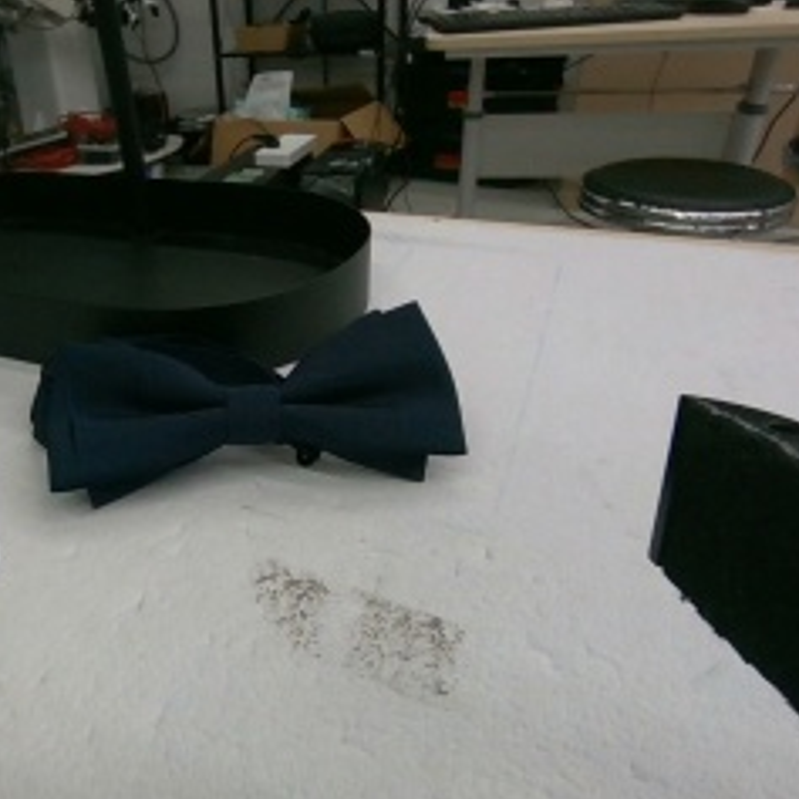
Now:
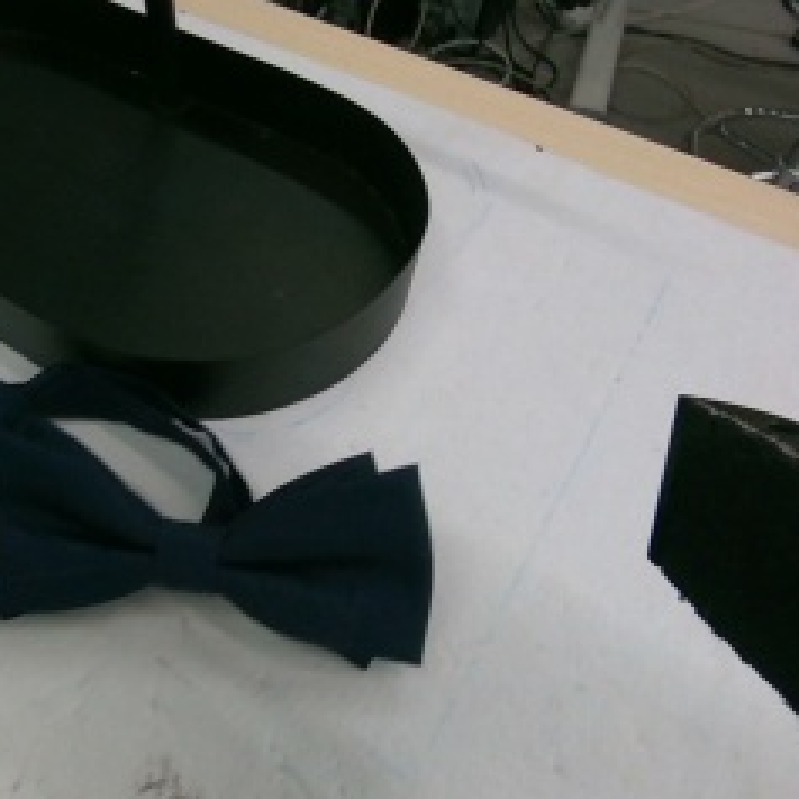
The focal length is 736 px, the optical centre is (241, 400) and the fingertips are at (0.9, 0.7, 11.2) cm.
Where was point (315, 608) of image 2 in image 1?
[368, 421]
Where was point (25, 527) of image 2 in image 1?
[107, 417]
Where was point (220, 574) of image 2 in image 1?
[286, 411]
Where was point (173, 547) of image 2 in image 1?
[242, 397]
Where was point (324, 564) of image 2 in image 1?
[366, 392]
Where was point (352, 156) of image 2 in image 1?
[300, 235]
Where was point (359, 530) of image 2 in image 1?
[387, 356]
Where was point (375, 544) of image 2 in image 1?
[405, 365]
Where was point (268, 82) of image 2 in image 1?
[224, 195]
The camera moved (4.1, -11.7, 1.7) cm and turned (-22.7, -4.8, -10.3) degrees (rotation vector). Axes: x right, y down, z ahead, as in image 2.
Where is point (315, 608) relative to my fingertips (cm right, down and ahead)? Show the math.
Same point in image 1: (368, 421)
Lens distortion: small
Without the rotation = (368, 421) rotated by (22.7, 4.8, 10.3) degrees = (465, 147)
Parallax in y = 147 - 608 = -461 px
Pixels from centre = 147 - 400 = -253 px
Depth = (focal length × move down - pixels from centre × move ahead) / parallax = (736 × (-11.7) - (-253) × 1.7) / (-461) = (-8611.2 - (-430.1)) / (-461) = -8181.1 / (-461) = 17.7 cm
Right of the camera = (x - centre x) × depth / focal length = (315 - 241) × 17.7 / 736 = 1.8 cm
Down from the camera = (y - centre y) × depth / focal length = (608 - 400) × 17.7 / 736 = 5.0 cm
From the fingertips = (right, down, depth) - fingertips = (1.8, 5.0, 17.7) - (0.9, 0.7, 11.2) = (0.9, 4.3, 6.5) cm
Is that point where the fingertips would close? no
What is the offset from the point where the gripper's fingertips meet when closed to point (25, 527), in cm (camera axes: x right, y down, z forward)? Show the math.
Same point in image 1: (107, 417)
Lens distortion: small
Without the rotation = (107, 417) rotated by (22.7, 4.8, 10.3) degrees = (189, 94)
Parallax in y = 94 - 527 = -433 px
Pixels from centre = 94 - 400 = -306 px
Depth = (focal length × move down - pixels from centre × move ahead) / parallax = (736 × (-11.7) - (-306) × 1.7) / (-433) = (-8611.2 - (-520.2)) / (-433) = -8091 / (-433) = 18.7 cm
Right of the camera = (x - centre x) × depth / focal length = (25 - 241) × 18.7 / 736 = -5.5 cm
Down from the camera = (y - centre y) × depth / focal length = (527 - 400) × 18.7 / 736 = 3.2 cm
From the fingertips = (right, down, depth) - fingertips = (-5.5, 3.2, 18.7) - (0.9, 0.7, 11.2) = (-6.4, 2.5, 7.5) cm
Is that point where the fingertips would close? no
